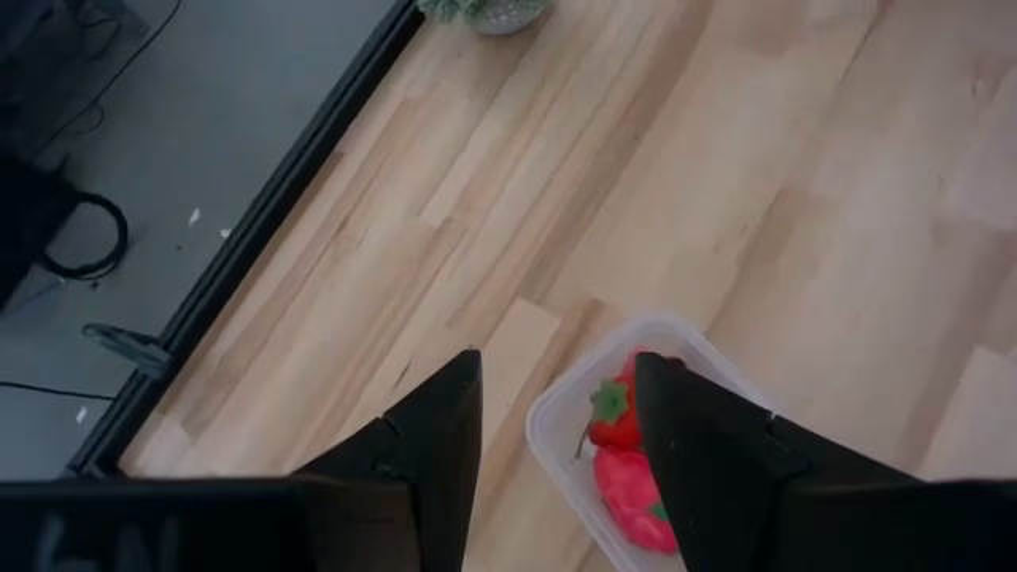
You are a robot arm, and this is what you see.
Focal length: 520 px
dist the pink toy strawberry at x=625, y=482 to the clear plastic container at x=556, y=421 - 0.071 meters
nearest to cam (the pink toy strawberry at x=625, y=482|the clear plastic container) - The pink toy strawberry
